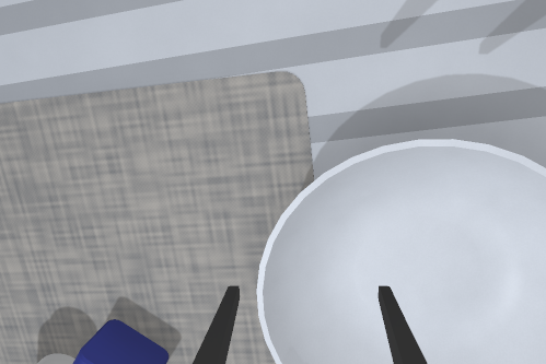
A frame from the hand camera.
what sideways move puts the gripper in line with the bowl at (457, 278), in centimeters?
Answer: Right 8.1 centimeters.
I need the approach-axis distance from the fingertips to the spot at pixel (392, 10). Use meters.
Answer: 0.112 meters.
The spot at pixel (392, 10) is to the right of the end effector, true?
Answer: Yes.
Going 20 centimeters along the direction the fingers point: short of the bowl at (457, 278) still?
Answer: No.
